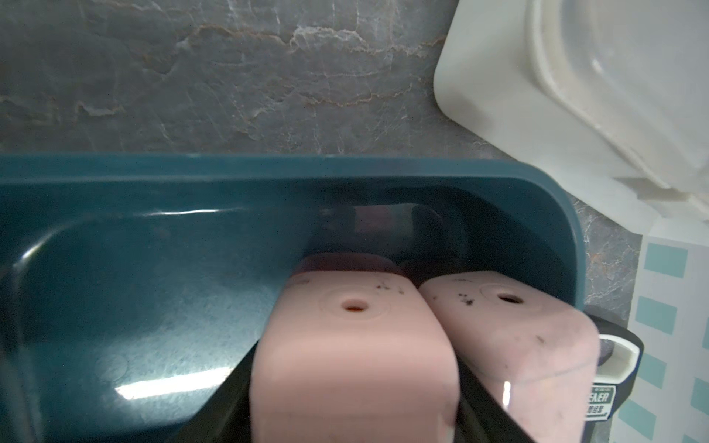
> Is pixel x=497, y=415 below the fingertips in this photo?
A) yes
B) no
A)
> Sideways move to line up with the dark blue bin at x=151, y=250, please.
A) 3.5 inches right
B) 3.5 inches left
B)
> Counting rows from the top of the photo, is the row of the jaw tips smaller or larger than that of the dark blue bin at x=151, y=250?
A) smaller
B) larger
B)
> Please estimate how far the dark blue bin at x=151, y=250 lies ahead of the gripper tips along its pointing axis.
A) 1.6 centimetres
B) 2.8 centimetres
B)
